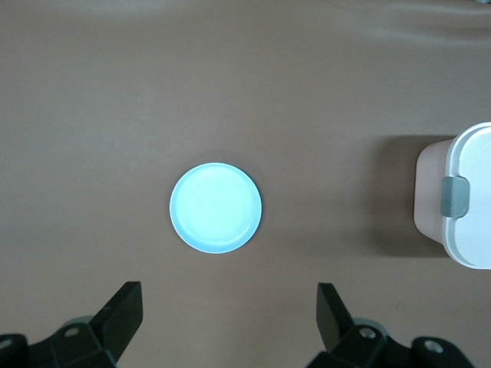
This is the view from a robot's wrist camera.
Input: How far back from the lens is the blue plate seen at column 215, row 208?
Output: That's 61.5cm.
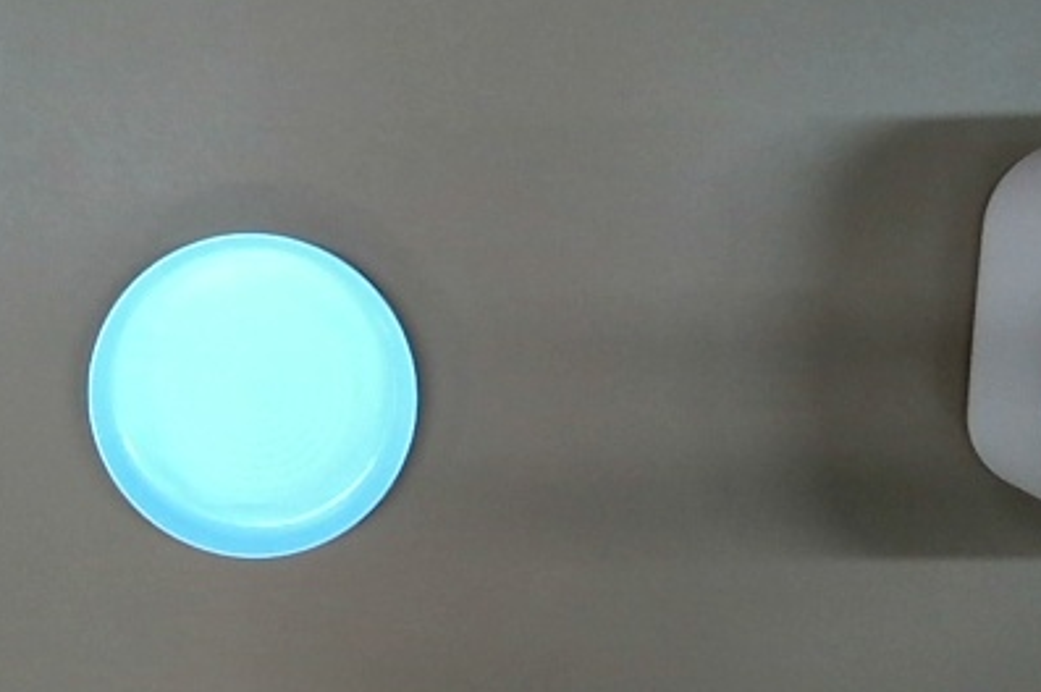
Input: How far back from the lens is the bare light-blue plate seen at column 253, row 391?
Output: That's 58.6cm.
